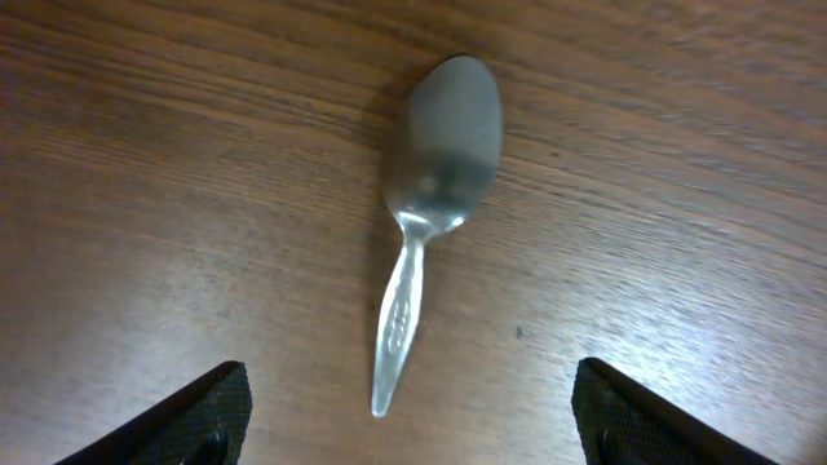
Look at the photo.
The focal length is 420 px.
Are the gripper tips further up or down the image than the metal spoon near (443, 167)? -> down
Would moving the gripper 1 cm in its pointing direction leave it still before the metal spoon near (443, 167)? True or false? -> true
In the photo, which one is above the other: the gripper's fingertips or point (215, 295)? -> point (215, 295)
